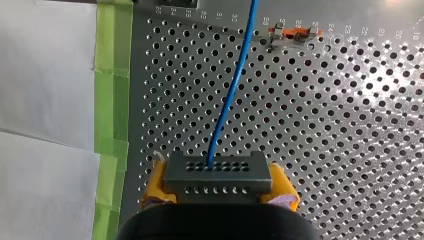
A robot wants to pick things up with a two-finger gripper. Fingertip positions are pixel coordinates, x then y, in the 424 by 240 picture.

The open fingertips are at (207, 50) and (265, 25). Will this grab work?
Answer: No

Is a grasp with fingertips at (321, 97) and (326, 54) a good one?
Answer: No

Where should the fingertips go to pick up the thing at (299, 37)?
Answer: [[284, 53], [291, 14]]

